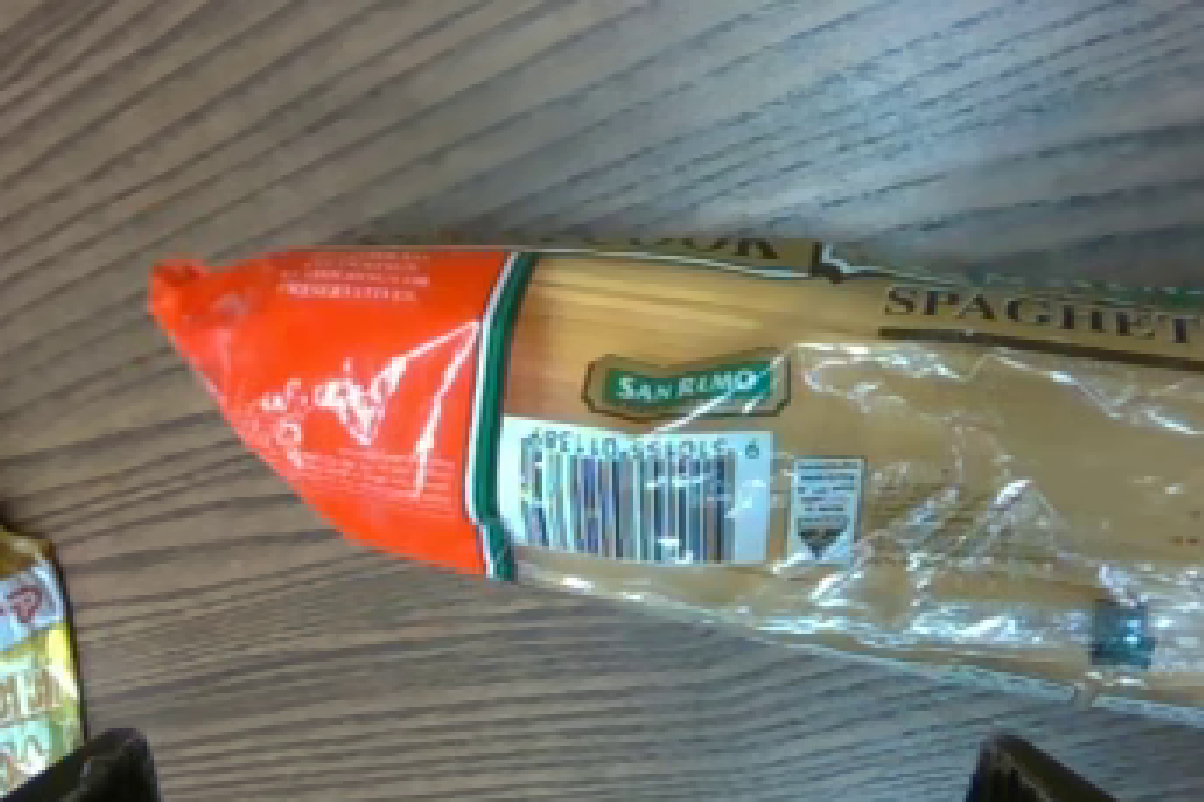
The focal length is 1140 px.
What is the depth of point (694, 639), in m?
0.240
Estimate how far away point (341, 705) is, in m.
0.271
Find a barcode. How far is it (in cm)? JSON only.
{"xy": [642, 492], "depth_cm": 18.1}
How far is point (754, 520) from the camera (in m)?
0.180
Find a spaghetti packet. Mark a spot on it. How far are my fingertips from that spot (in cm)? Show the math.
Where the fingertips would meet: pixel (554, 797), depth ≈ 9.5 cm
Spaghetti packet: pixel (950, 530), depth ≈ 17.4 cm
Forward = object depth − fingertip depth = 17.4 − 9.5 = 7.9 cm
Right of the fingertips ≈ 6.0 cm
Down from the fingertips ≈ -1.2 cm
Total distance = √(forward² + right² + down²) = √(7.9² + 6.0² + (-1.2)²) = 10.0 cm
